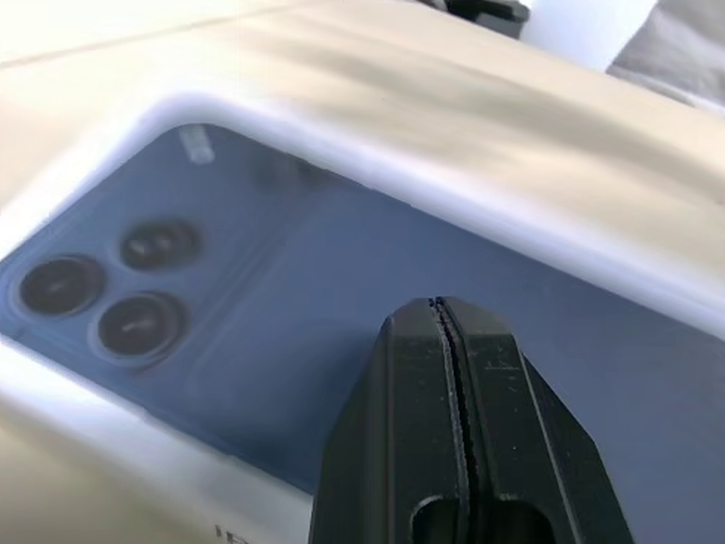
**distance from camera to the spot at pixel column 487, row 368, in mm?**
It's about 70 mm away.

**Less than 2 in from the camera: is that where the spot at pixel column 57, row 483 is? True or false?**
false

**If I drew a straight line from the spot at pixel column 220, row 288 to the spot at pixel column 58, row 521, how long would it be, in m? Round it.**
It's about 0.05 m.

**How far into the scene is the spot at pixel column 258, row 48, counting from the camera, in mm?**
Close to 326 mm.

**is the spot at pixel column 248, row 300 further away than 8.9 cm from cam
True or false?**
true

